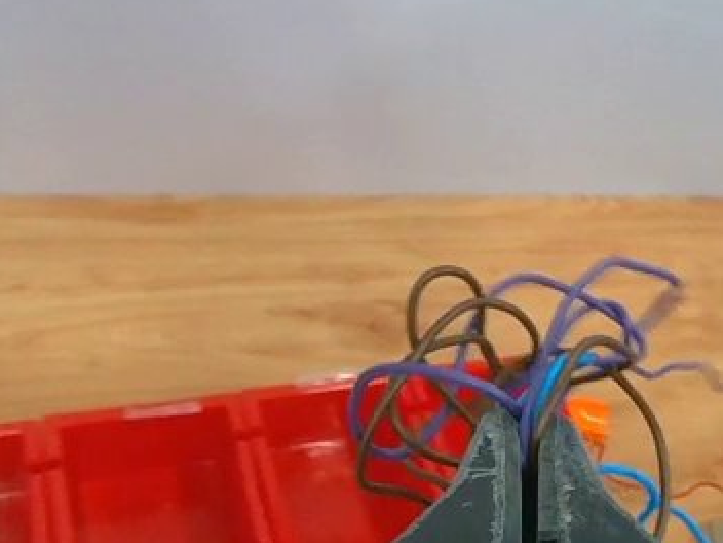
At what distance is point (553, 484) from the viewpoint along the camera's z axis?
0.10 m

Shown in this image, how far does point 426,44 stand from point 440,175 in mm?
161

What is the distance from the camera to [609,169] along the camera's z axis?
92.8 cm

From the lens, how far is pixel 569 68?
80.5 cm

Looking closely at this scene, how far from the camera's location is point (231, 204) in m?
0.84

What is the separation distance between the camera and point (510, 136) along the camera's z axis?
86.0 centimetres

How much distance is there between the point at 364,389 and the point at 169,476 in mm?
152

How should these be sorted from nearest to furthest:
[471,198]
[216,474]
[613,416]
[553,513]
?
[553,513]
[216,474]
[613,416]
[471,198]

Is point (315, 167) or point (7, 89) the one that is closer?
point (7, 89)

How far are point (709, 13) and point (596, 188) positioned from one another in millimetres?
230

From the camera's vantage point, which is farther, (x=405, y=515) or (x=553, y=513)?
(x=405, y=515)

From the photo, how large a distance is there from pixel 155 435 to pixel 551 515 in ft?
1.83

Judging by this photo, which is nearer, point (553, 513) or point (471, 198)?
point (553, 513)

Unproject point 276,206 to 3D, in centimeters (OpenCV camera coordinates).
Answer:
(-7.4, -5.8, 85.1)

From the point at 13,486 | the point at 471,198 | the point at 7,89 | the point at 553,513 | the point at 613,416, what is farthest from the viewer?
the point at 471,198

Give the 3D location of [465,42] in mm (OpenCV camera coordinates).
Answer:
(89, -193, 758)

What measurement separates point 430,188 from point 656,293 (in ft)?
0.84

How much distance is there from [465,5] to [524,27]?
6.2 centimetres

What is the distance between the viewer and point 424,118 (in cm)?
81.9

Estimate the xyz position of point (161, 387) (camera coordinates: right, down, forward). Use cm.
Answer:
(-14.8, 8.9, 71.2)

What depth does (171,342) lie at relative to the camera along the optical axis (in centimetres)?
73.9

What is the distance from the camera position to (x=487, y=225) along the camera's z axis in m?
0.90

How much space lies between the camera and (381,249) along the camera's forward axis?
33.30 inches
